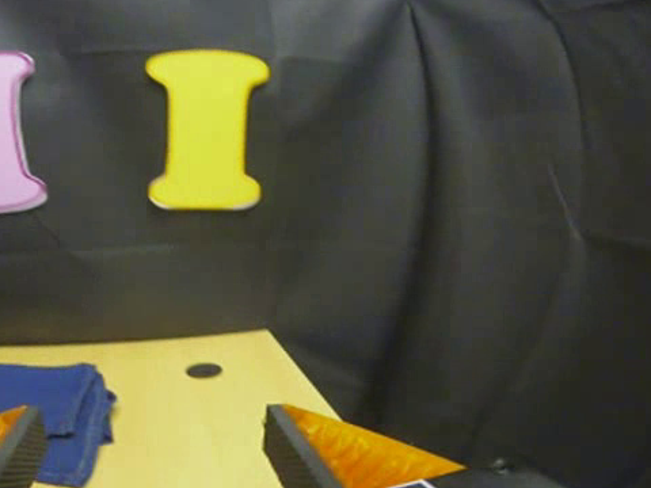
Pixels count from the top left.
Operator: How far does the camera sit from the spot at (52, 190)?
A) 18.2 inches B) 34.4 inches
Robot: A
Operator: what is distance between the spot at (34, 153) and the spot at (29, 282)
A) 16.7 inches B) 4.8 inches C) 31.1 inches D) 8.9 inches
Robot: D
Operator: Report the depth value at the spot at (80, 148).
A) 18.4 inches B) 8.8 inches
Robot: A
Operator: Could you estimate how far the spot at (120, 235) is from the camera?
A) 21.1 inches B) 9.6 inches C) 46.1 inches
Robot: A
